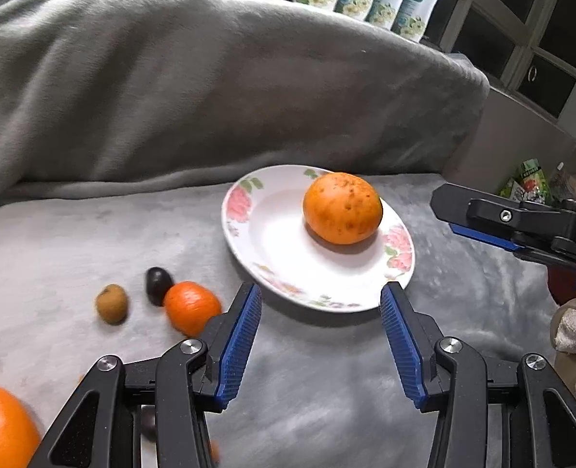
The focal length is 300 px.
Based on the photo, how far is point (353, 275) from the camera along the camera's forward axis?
10.17 inches

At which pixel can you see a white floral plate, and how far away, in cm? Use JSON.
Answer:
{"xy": [263, 229], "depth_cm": 26.9}

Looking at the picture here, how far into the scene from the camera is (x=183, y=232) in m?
0.257

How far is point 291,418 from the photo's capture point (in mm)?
166

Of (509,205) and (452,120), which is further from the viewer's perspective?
(452,120)

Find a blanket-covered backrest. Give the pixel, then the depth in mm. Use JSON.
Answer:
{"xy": [182, 84], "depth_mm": 224}

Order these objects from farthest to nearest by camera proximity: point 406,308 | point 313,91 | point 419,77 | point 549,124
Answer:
point 549,124 > point 419,77 > point 313,91 > point 406,308

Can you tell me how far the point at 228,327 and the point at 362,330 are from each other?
0.159 meters

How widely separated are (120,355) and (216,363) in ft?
0.464

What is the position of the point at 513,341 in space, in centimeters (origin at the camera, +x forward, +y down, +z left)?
(22.6, 11.8, -22.7)

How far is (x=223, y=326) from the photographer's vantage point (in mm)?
94

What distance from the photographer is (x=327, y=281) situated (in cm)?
24.8

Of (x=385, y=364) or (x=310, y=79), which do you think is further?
(x=310, y=79)

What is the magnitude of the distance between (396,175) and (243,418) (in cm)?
37.7

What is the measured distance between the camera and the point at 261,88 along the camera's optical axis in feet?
0.842

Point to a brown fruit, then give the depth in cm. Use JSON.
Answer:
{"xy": [111, 303], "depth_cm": 17.6}

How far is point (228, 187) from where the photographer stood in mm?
313

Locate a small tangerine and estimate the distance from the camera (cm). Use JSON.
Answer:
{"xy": [191, 308], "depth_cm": 17.7}

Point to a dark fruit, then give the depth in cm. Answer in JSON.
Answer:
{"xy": [159, 285], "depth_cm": 19.7}

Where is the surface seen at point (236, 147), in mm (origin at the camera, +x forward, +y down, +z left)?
(303, -91, 56)

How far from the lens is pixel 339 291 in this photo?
0.772 feet

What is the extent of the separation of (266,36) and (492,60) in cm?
177.3
